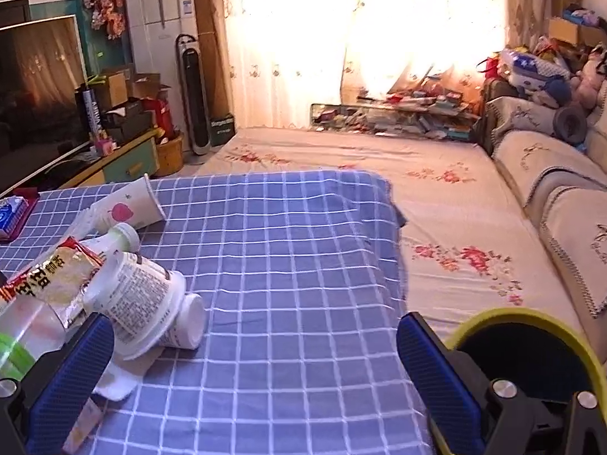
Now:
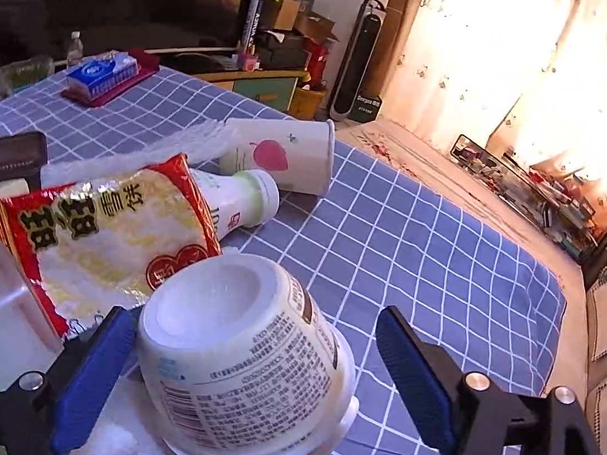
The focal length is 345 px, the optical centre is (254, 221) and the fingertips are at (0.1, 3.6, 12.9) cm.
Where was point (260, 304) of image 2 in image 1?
[117, 266]
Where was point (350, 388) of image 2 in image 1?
[186, 289]
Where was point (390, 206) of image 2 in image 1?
[212, 201]
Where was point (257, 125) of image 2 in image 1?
[108, 199]
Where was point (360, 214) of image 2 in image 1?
[195, 216]
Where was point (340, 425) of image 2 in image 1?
[184, 304]
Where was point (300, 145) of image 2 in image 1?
[133, 197]
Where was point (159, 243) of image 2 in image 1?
[79, 276]
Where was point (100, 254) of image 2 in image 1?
[56, 292]
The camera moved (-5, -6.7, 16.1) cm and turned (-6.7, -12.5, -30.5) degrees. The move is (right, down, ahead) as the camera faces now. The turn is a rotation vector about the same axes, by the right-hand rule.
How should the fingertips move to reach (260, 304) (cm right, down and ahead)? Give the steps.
Same point in image 1: (117, 266)
Lens distortion: small
Corrected for the turn = (117, 266) rotated by (6.7, 12.5, 30.5) degrees = (202, 173)
Shift in y = 173 - 304 = -131 px
Pixels from centre = 173 - 221 = -48 px
Depth = (focal length * move down - pixels from centre * move ahead) / shift = (345 * (-6.7) - (-48) * 16.1) / (-131) = (-2311.5 - (-772.8)) / (-131) = -1538.7 / (-131) = 11.7 cm
Right of the camera = (x - centre x) * depth / focal length = (260 - 254) * 11.7 / 345 = 0.2 cm
Down from the camera = (y - centre y) * depth / focal length = (304 - 221) * 11.7 / 345 = 2.8 cm
Offset = (right, down, depth) - fingertips = (0.2, 2.8, 11.7) - (0.1, 3.6, 12.9) = (0.1, -0.8, -1.2) cm
Would closing now pinch that exact spot? yes
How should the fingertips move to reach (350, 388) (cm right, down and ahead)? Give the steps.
Same point in image 1: (186, 289)
Lens distortion: too large to triangulate
Depth ≈ 12.4 cm
Right of the camera ≈ 3.9 cm
Down from the camera ≈ 6.8 cm
Offset = (right, down, depth) - fingertips = (3.9, 6.8, 12.4) - (0.1, 3.6, 12.9) = (3.8, 3.2, -0.5) cm
Would closing now pinch that exact spot? no
